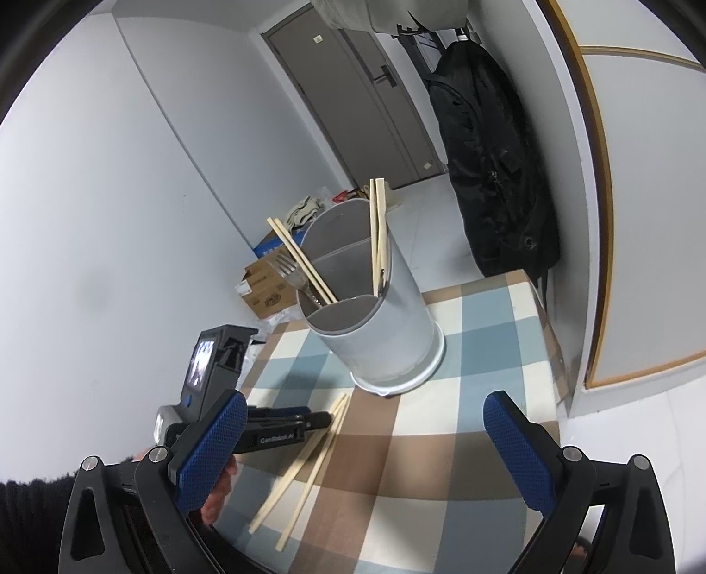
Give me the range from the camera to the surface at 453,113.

Estimated at 32.8 centimeters.

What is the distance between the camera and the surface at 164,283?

Looks like 99.6 centimeters.

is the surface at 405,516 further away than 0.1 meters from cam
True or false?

True.

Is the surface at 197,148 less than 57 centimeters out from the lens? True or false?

False.

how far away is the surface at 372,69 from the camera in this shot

That's 186.5 centimeters.

